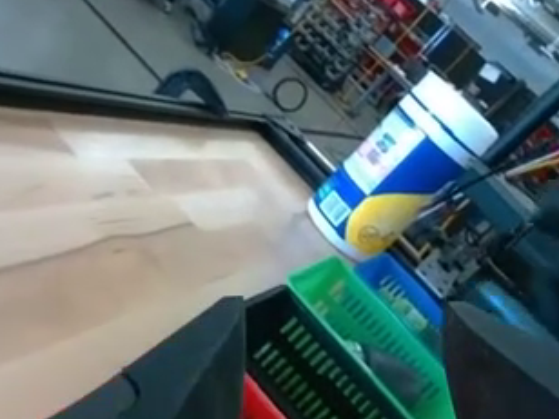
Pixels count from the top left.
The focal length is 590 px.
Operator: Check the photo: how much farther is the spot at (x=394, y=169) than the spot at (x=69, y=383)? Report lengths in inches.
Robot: 14.0 in
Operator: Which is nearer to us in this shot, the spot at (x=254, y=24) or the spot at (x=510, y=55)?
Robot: the spot at (x=254, y=24)
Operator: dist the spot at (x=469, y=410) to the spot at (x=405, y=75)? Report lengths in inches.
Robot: 173.8 in
